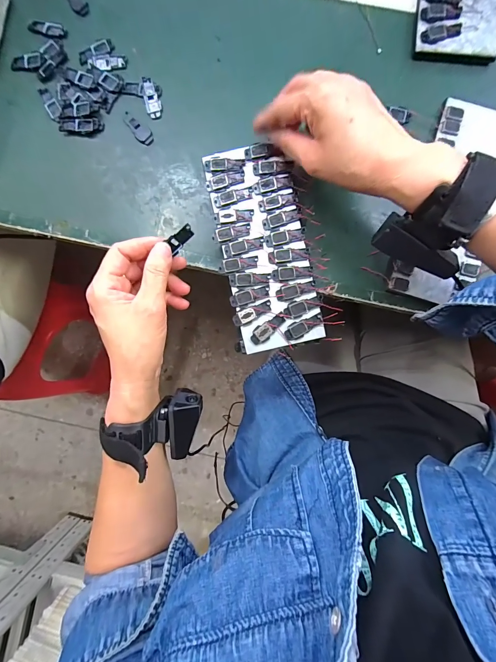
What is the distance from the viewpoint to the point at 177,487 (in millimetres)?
1033

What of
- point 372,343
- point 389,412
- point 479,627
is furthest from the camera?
point 372,343

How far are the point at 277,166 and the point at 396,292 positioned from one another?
174 millimetres

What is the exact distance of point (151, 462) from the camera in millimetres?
305

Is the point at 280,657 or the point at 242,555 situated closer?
the point at 280,657

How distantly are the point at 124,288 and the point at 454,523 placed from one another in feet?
0.963

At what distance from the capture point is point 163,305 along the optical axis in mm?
270

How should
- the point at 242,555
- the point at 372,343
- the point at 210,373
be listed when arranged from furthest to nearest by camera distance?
the point at 210,373 > the point at 372,343 > the point at 242,555

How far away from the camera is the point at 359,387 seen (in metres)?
0.436

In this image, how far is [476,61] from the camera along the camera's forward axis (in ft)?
1.037

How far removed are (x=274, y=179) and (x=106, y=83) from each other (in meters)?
0.210

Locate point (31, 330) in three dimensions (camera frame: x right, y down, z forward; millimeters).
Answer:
(-412, -1, 598)

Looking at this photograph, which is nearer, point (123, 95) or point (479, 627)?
point (479, 627)

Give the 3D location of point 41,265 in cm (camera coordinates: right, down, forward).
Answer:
(-39.1, -12.3, 59.5)

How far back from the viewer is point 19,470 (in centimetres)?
105.6

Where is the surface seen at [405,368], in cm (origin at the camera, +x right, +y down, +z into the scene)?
(22.7, 5.4, 45.2)

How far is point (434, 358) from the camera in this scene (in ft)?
1.398

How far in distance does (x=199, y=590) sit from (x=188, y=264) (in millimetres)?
269

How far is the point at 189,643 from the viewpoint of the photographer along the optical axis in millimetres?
176

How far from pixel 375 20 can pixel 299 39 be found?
0.258 feet

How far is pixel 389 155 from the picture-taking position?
0.226 metres

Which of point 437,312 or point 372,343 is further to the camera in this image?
point 372,343

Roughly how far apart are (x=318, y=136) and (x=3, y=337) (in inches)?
22.98
